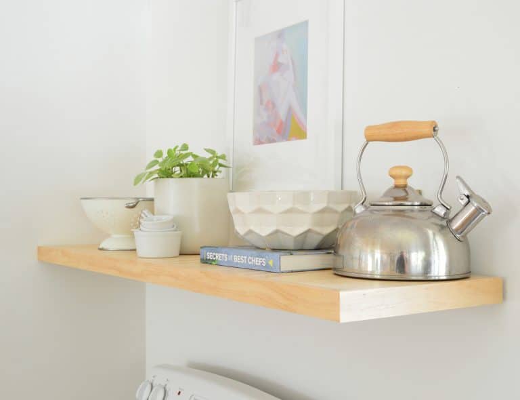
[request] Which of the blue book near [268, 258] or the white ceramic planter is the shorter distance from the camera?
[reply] blue book
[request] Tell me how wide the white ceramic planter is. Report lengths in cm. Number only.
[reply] 13
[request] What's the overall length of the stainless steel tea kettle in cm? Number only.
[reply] 24
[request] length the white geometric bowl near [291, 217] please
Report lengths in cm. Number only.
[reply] 20
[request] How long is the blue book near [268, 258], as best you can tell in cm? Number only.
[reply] 22
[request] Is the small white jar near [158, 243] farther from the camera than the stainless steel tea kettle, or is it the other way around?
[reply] small white jar
